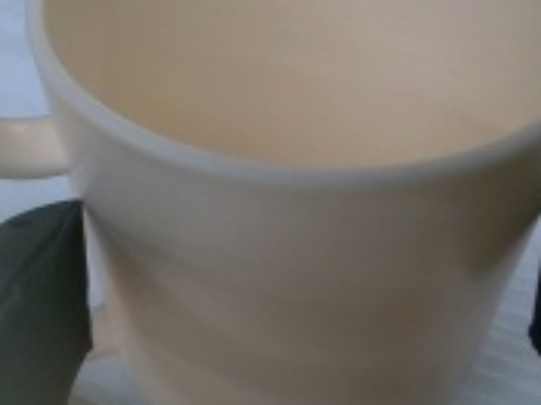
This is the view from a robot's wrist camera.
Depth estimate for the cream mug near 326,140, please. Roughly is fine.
About 16 cm.

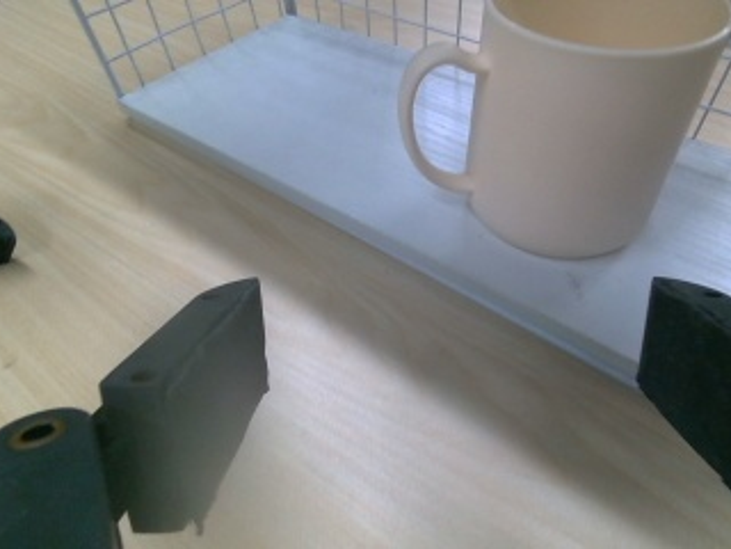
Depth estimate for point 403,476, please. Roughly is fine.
About 17 cm.

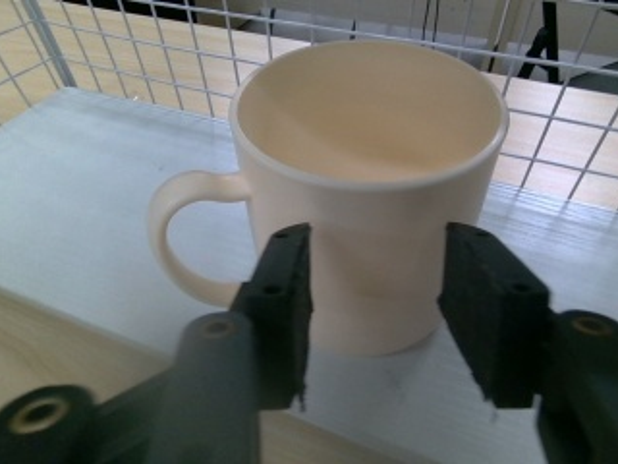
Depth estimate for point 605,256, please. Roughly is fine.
About 19 cm.

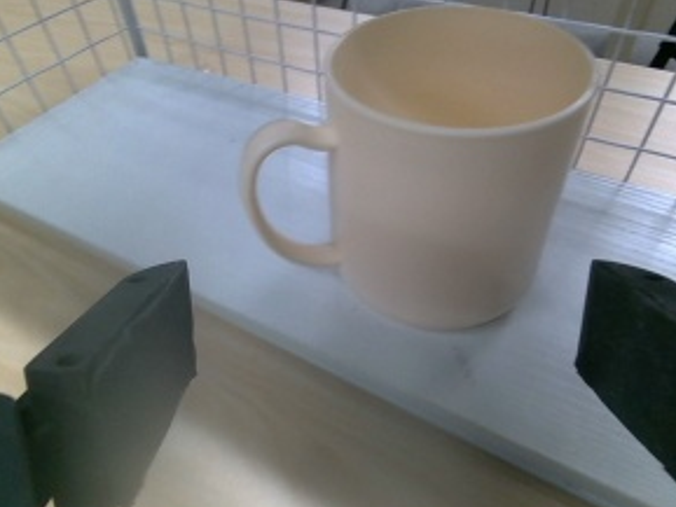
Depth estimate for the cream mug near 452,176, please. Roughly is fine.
About 14 cm.

